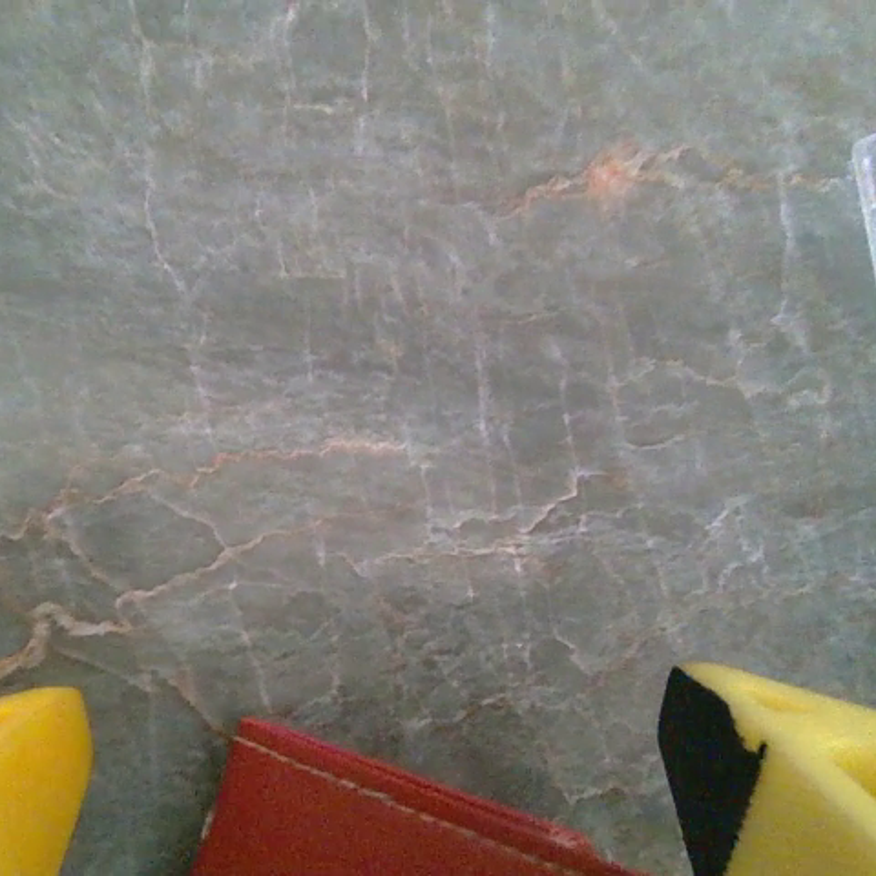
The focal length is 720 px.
horizontal and vertical TCP correction for the red card holder seen at 305,807: 10 mm to the left, then 25 mm down.
